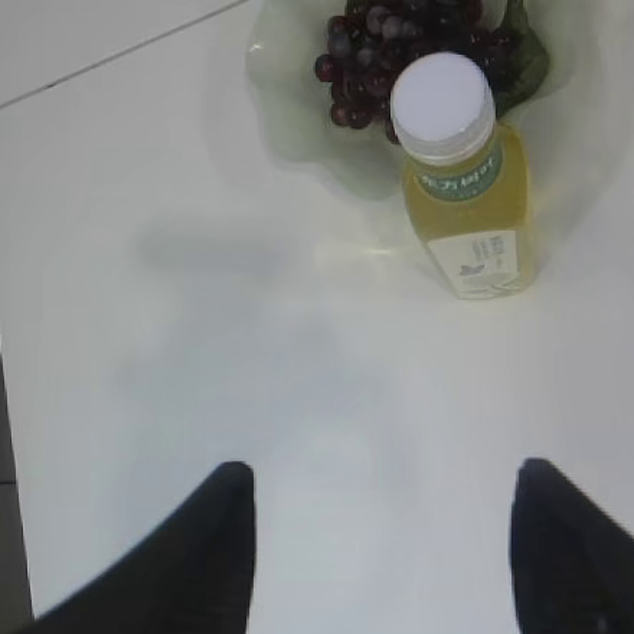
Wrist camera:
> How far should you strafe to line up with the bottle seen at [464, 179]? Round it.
4 centimeters to the right
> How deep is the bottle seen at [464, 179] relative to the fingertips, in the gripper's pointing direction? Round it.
21 centimeters
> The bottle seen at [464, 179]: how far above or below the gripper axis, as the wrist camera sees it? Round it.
2 centimeters up
